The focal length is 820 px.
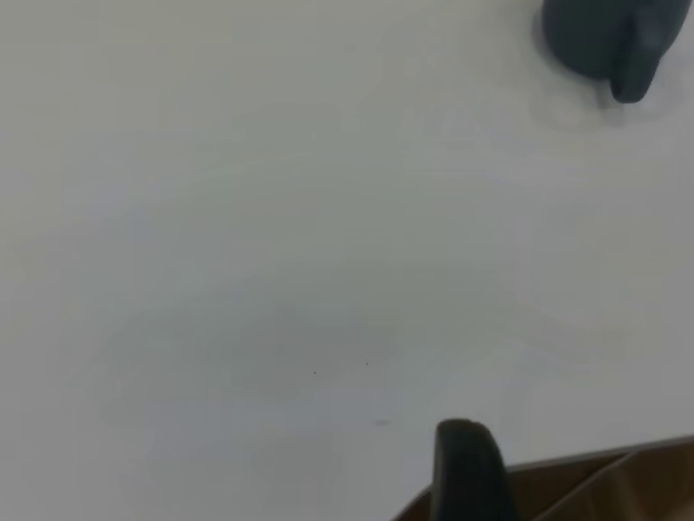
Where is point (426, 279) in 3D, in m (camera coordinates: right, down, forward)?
(0.049, 0.012, 0.512)

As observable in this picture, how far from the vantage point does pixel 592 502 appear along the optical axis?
3.868 ft

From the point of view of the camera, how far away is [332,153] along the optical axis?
553mm

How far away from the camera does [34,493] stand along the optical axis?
44.7cm

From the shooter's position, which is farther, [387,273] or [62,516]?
[387,273]

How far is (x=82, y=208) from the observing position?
529 mm

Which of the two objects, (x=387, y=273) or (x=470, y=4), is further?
(x=470, y=4)

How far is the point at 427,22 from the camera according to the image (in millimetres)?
606

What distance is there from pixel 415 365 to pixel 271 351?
86 mm

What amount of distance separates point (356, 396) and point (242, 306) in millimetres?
90

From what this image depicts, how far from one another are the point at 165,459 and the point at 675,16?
1.344 feet

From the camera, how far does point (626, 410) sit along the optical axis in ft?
1.566

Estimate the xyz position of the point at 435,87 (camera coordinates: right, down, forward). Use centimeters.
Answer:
(6.1, -12.0, 58.0)

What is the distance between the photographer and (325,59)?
1.932 feet

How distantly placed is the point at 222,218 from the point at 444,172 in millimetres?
150

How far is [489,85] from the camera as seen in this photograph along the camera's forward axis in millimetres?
582

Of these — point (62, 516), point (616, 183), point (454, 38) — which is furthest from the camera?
point (454, 38)

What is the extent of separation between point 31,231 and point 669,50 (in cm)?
45.3

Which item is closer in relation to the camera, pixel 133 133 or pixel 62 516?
pixel 62 516

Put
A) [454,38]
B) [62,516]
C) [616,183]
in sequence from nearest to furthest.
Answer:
[62,516], [616,183], [454,38]

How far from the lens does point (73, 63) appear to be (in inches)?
22.92

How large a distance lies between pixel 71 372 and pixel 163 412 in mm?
61

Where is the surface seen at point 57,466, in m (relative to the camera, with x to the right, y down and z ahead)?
(-0.162, 0.115, 0.454)
